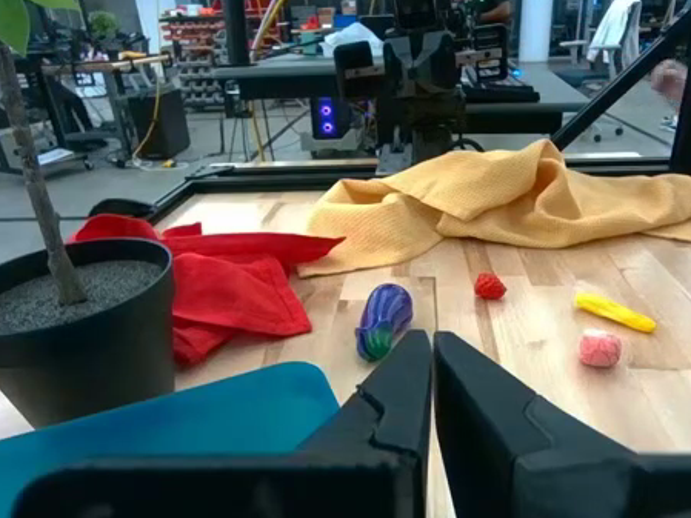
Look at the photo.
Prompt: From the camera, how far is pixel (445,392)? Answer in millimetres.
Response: 85

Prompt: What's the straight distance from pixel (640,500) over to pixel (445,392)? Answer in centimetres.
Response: 5.2

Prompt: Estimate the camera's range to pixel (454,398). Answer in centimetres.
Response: 8.0

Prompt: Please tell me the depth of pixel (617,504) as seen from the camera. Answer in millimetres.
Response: 35

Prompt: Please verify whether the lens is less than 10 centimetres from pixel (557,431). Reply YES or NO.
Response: YES.

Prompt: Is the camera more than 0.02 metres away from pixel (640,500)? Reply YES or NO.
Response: YES.

